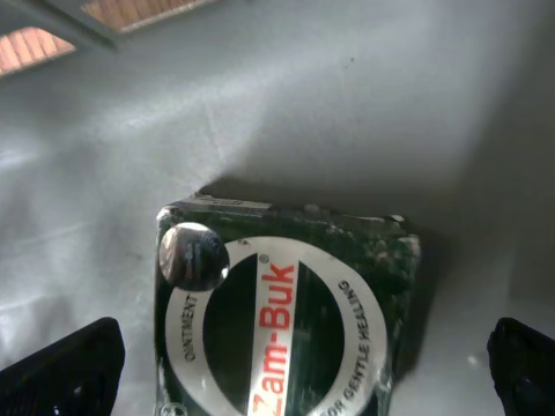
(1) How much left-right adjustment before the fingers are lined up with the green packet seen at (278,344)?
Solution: 0.005 m left
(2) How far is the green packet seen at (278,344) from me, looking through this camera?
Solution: 0.088 m
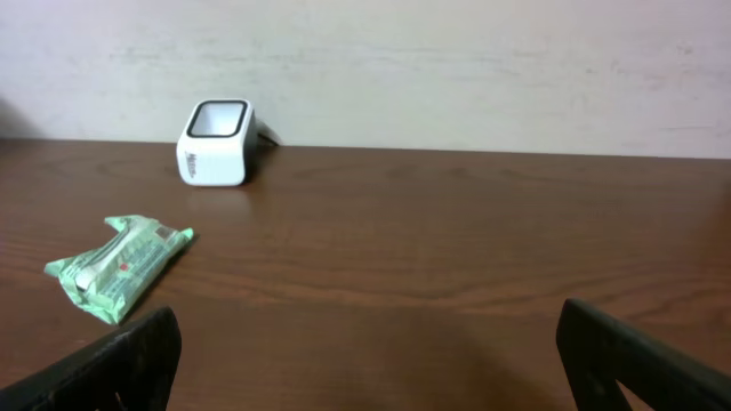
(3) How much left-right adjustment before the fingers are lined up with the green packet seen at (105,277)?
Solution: 0.208 m left
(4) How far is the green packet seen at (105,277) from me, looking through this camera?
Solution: 0.296 m
